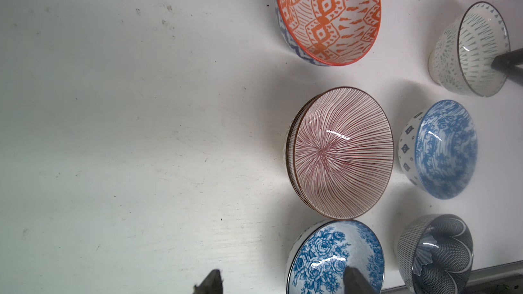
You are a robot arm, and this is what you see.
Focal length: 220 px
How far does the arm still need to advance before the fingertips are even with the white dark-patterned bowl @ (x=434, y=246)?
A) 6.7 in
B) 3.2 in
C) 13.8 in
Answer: A
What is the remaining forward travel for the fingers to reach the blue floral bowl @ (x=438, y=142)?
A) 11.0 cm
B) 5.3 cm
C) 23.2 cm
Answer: C
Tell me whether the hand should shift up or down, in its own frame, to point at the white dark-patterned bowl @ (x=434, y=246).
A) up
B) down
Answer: B
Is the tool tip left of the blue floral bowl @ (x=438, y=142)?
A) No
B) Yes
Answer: B
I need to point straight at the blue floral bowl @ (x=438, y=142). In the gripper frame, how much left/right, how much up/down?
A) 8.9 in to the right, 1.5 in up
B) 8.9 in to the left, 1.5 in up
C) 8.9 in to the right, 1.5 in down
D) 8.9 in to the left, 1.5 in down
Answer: C
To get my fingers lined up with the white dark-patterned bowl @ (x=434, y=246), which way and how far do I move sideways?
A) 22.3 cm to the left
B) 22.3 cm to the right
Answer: B
